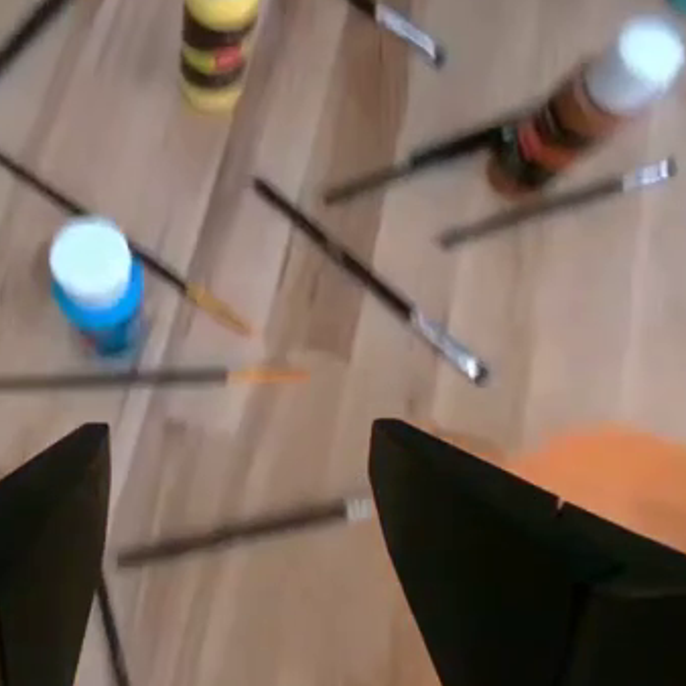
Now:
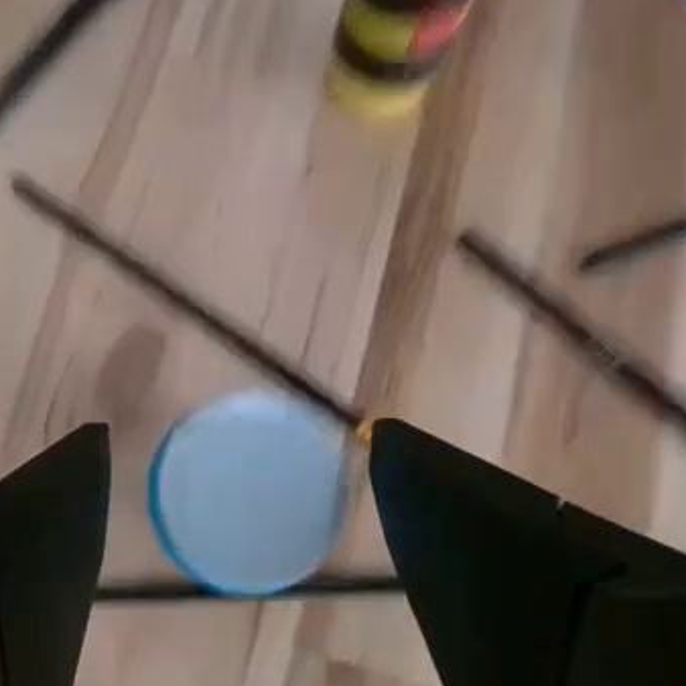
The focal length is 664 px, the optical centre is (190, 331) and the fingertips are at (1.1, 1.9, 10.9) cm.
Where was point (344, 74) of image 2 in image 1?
[186, 81]
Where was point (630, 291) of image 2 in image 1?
[354, 216]
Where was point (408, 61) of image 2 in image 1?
[220, 75]
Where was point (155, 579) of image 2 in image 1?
[63, 375]
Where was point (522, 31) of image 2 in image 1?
[302, 53]
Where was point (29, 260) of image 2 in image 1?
out of view
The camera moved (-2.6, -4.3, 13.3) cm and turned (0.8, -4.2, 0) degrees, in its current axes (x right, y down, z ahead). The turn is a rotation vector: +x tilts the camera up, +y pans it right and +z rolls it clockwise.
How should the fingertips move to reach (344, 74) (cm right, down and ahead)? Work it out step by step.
In image 1: (186, 81)
Lens distortion: small
With the camera's turn undone = (186, 81) rotated by (-0.8, 4.2, 0) degrees = (235, 91)
Shift in x = 235 - 344 = -109 px
Pixels from centre = 235 - 190 = 45 px
Depth = (focal length · move right - pixels from centre · move ahead) / shift = (664 · (-2.6) - 45 · 13.3) / (-109) = (-1726.4 - 598.5) / (-109) = -2324.9 / (-109) = 21.3 cm
Right of the camera = (x - centre x) · depth / focal length = (344 - 190) · 21.3 / 664 = 4.9 cm
Down from the camera = (y - centre y) · depth / focal length = (74 - 331) · 21.3 / 664 = -8.2 cm
Offset = (right, down, depth) - fingertips = (4.9, -8.2, 21.3) - (1.1, 1.9, 10.9) = (3.8, -10.1, 10.4) cm
If I closed now, would that point be between the fingertips? no
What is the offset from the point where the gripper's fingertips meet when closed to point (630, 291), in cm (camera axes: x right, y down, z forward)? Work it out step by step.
In image 1: (354, 216)
Lens distortion: small
With the camera's turn undone = (354, 216) rotated by (-0.8, 4.2, 0) degrees = (406, 223)
Shift in x = 406 - 630 = -224 px
Pixels from centre = 406 - 190 = 216 px
Depth = (focal length · move right - pixels from centre · move ahead) / shift = (664 · (-2.6) - 216 · 13.3) / (-224) = (-1726.4 - 2872.8) / (-224) = -4599.2 / (-224) = 20.5 cm
Right of the camera = (x - centre x) · depth / focal length = (630 - 190) · 20.5 / 664 = 13.6 cm
Down from the camera = (y - centre y) · depth / focal length = (291 - 331) · 20.5 / 664 = -1.2 cm
Offset = (right, down, depth) - fingertips = (13.6, -1.2, 20.5) - (1.1, 1.9, 10.9) = (12.5, -3.1, 9.6) cm
If I closed now, would that point be between the fingertips? no
